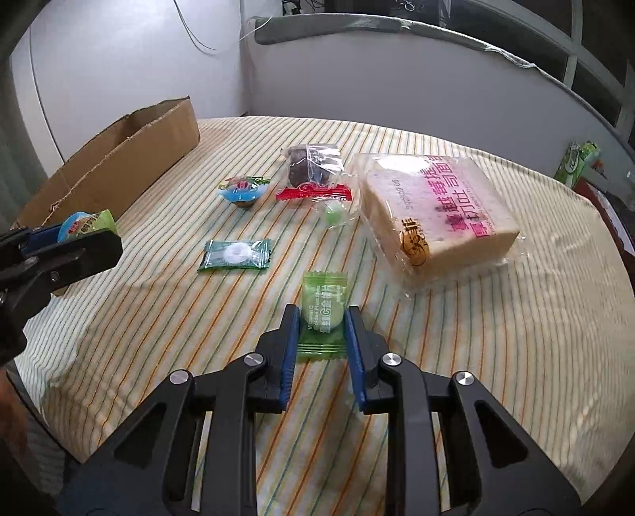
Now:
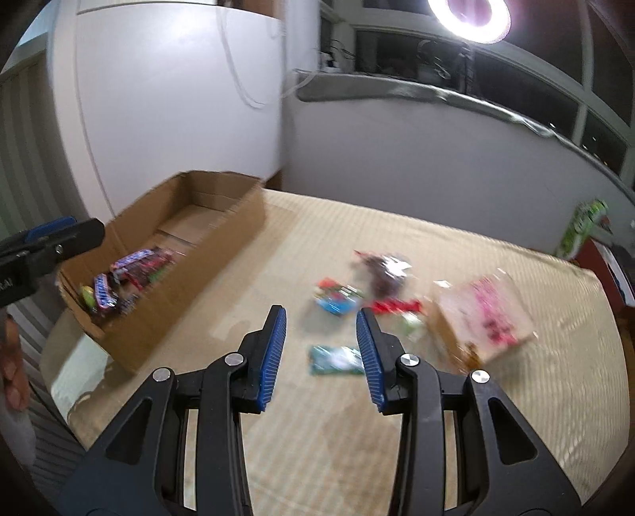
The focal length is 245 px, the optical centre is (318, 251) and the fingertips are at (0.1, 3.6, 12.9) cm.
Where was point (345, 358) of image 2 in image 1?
[241, 252]
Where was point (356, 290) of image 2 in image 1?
[266, 178]
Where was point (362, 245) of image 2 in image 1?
[293, 146]
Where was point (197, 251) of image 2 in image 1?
[109, 162]
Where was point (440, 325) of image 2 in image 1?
[368, 206]
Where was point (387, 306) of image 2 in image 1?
[302, 191]
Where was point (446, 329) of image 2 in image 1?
[376, 209]
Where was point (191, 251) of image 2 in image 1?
[103, 162]
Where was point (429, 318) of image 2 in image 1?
[358, 203]
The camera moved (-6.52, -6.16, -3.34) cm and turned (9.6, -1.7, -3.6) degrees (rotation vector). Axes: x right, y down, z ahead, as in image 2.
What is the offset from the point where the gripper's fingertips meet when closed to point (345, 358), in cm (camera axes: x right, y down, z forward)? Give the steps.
Match in image 1: (241, 252)
Lens distortion: small
Without the rotation = (241, 252) rotated by (-9.6, 1.7, 3.6) degrees = (247, 289)
Disparity in x = 247 − 345 = -98 px
Pixels from centre = 247 − 318 = -71 px
Depth = (focal length × move right − pixels from centre × move ahead) ÷ disparity = (245 × (-6.52) − (-71) × (-3.34)) ÷ (-98) = (-1597.4 − 237.14) ÷ (-98) = -1834.54 ÷ (-98) = 18.7 cm
Right of the camera ≈ 2.3 cm
Down from the camera ≈ 8.9 cm
Offset = (right, down, depth) − fingertips = (2.3, 8.9, 18.7) − (0.1, 3.6, 12.9) = (2.2, 5.3, 5.8) cm
Between the fingers? no
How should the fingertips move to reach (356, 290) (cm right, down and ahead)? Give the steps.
Match in image 1: (266, 178)
Lens distortion: small
Without the rotation = (266, 178) rotated by (-9.6, 1.7, 3.6) degrees = (278, 218)
Disparity in x = 278 − 356 = -78 px
Pixels from centre = 278 − 318 = -40 px
Depth = (focal length × move right − pixels from centre × move ahead) ÷ disparity = (245 × (-6.52) − (-40) × (-3.34)) ÷ (-78) = (-1597.4 − 133.6) ÷ (-78) = -1731 ÷ (-78) = 22.2 cm
Right of the camera = (x − centre x) × depth ÷ focal length = (356 − 318) × 22.2 ÷ 245 = 3.4 cm
Down from the camera = (y − centre y) × depth ÷ focal length = (290 − 251) × 22.2 ÷ 245 = 3.5 cm
Offset = (right, down, depth) − fingertips = (3.4, 3.5, 22.2) − (0.1, 3.6, 12.9) = (3.3, -0.1, 9.3) cm
Between the fingers? no
